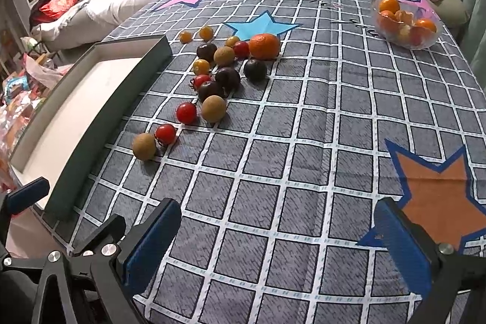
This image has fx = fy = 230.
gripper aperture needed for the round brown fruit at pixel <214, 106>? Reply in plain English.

1.1 inches or so.

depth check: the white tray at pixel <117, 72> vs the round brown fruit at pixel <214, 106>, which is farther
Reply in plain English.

Farther: the white tray

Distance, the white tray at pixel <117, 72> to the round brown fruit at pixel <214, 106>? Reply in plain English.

9.1 inches

